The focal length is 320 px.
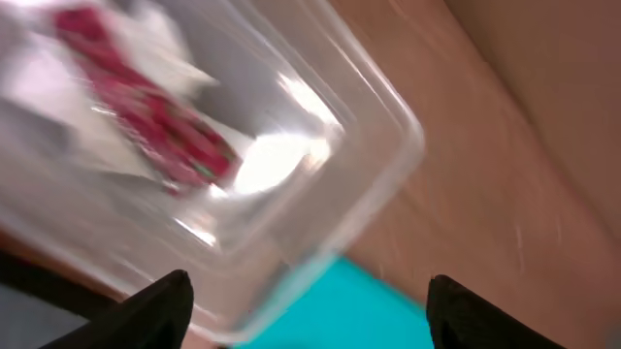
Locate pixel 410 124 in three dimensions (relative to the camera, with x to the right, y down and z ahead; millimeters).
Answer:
(100, -52, 318)

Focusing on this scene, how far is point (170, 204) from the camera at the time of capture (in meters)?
0.257

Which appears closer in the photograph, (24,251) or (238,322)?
(24,251)

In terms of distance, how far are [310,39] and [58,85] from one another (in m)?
0.190

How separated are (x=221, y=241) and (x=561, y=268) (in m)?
0.466

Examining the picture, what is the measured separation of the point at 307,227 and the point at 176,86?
0.167m

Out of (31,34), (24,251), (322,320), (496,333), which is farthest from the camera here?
(322,320)

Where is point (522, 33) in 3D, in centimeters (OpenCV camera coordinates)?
(17.8, -12.1, 26.4)

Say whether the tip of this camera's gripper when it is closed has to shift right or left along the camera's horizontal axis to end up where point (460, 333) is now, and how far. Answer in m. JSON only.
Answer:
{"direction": "right", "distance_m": 0.037}

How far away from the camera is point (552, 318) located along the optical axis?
1.496 ft

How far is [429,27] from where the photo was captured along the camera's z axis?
0.304 meters

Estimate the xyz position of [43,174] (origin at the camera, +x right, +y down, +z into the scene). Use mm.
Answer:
(-198, -1, 229)

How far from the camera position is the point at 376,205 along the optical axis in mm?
324

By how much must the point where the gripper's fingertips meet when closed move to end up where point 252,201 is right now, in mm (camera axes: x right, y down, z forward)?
(-52, -11, 186)

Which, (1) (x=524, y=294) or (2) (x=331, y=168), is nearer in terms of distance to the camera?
(2) (x=331, y=168)

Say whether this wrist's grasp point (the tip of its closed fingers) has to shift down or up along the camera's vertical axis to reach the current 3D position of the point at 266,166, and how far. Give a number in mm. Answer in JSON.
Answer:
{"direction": "up", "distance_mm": 42}

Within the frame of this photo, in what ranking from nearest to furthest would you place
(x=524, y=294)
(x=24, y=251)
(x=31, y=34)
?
(x=31, y=34)
(x=24, y=251)
(x=524, y=294)

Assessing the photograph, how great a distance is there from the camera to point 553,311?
45.4 cm

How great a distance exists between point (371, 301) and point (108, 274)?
25.4 centimetres

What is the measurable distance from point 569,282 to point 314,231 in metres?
0.410

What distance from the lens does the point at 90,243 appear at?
0.814ft

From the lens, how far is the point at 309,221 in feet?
0.998

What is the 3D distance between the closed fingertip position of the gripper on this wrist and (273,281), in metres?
0.223

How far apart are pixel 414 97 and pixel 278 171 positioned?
0.155 metres

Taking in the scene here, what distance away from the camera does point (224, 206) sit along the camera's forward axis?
27.3cm

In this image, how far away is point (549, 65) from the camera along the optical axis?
274 millimetres

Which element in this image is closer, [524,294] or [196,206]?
[196,206]
